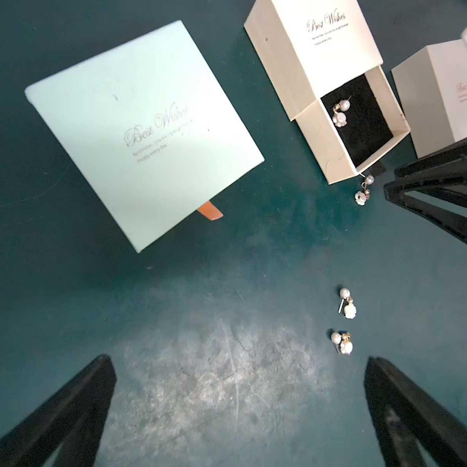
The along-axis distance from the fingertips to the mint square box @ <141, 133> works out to 7.9 cm.
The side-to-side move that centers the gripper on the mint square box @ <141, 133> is 5.2 cm to the left.
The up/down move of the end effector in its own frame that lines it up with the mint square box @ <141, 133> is 6.8 cm up.
